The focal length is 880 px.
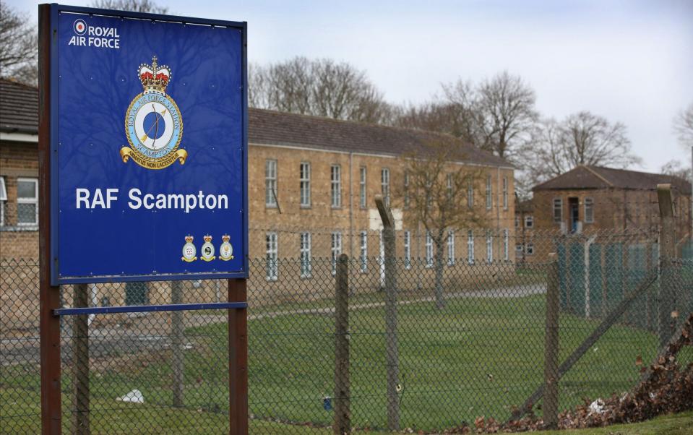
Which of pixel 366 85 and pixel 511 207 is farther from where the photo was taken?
pixel 366 85

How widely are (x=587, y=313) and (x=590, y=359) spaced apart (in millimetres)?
1796

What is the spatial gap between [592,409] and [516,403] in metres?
2.45

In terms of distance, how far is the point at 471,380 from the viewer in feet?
39.9

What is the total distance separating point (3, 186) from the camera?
2088cm

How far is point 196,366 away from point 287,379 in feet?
6.20

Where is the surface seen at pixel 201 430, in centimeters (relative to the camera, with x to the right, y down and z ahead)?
(-145, 212, 879)

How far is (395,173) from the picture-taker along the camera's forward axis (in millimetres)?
37750

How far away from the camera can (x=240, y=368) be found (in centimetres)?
682

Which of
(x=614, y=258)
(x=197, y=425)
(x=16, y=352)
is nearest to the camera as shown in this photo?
(x=197, y=425)

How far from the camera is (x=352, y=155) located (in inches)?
1419

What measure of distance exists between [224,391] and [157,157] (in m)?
5.98

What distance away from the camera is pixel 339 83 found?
66.6m

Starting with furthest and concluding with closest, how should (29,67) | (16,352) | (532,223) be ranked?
(532,223), (29,67), (16,352)

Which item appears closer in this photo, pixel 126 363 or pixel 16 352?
pixel 126 363

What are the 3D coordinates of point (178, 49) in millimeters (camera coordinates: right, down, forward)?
(-1233, -1235, 6484)

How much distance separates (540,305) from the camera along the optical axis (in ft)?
54.3

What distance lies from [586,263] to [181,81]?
1534 centimetres

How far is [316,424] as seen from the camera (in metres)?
9.39

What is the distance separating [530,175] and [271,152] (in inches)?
1825

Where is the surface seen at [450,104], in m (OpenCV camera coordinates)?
(8.94, -9.71, 75.75)

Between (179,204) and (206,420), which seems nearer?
(179,204)

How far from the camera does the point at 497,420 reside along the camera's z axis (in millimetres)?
10273
